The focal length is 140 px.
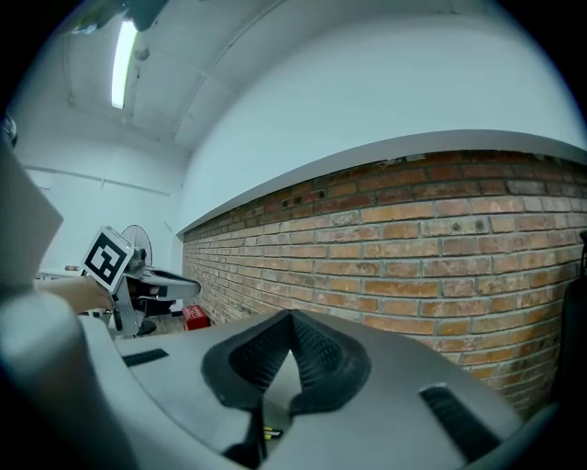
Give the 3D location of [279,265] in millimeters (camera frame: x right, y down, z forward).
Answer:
(-69, 135, 619)

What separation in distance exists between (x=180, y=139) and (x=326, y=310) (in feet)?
10.502

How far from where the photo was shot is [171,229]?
181.5cm

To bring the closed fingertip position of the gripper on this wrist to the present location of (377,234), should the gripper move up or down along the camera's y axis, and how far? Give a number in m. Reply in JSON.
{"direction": "up", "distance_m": 0.058}

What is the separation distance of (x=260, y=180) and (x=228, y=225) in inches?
21.33

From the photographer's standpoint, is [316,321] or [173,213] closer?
[316,321]

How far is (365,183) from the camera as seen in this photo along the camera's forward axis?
43.4 cm

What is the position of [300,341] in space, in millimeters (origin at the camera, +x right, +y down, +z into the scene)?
(4, 77, 87)

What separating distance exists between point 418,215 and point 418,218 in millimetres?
11

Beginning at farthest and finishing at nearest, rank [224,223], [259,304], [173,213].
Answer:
[173,213]
[224,223]
[259,304]

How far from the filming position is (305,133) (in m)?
0.436

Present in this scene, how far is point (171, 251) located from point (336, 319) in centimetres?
260.8

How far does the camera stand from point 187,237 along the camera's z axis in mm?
1741

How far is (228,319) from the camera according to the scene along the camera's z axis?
830 mm

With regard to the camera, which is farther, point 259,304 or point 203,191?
point 203,191

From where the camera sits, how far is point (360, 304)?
39.6cm

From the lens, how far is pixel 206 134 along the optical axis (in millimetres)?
1551

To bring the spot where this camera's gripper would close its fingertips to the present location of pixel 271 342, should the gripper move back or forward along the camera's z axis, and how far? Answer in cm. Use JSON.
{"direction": "back", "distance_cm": 2.7}

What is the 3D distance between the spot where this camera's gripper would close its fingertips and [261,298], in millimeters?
632

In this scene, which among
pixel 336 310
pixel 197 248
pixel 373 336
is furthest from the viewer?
pixel 197 248

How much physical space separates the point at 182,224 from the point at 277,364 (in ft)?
6.475

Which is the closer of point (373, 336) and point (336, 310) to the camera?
point (373, 336)

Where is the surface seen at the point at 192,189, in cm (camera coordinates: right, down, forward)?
(-121.7, -55.3, 138.7)

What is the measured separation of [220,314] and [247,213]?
2.603 feet

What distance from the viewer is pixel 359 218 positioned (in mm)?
437

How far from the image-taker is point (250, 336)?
65 mm

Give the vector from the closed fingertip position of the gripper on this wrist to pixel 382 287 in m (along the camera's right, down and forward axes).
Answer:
(0.273, 0.104, 0.260)
